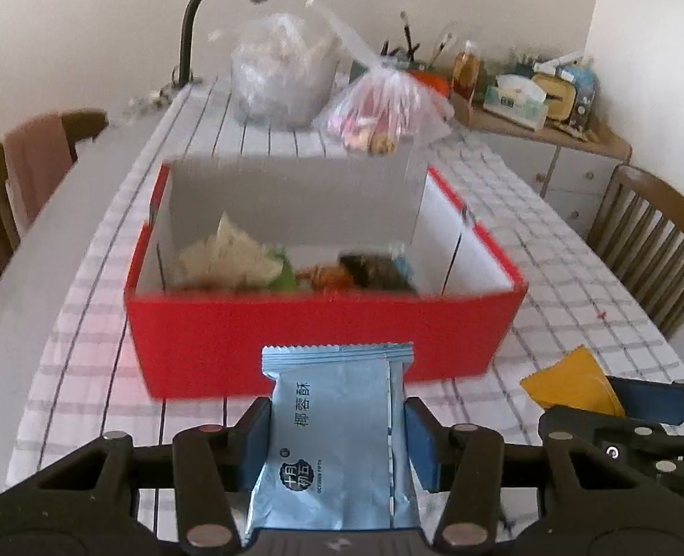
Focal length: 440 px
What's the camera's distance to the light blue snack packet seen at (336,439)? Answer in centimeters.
approx. 12.6 cm

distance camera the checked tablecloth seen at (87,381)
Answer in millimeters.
approx. 294 mm

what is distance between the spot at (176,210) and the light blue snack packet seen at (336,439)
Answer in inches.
approx. 13.7 in

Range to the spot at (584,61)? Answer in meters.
approx. 1.144 m

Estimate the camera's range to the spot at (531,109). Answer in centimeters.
approx. 97.1 cm

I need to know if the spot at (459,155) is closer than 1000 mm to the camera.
yes

